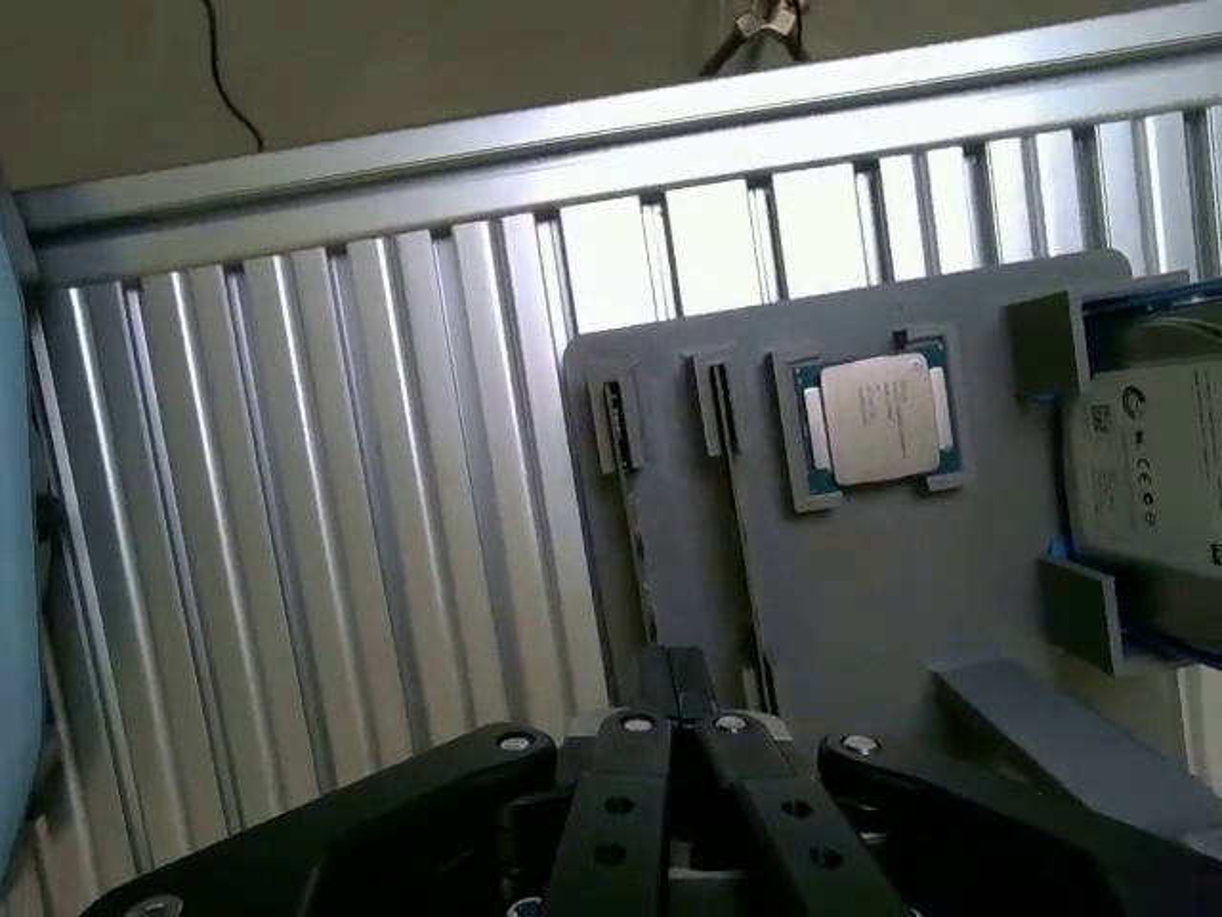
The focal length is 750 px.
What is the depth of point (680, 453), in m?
0.277
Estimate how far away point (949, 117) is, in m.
0.274
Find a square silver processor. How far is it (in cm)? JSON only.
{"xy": [881, 405], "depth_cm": 26.0}
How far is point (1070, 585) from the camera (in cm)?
25.8
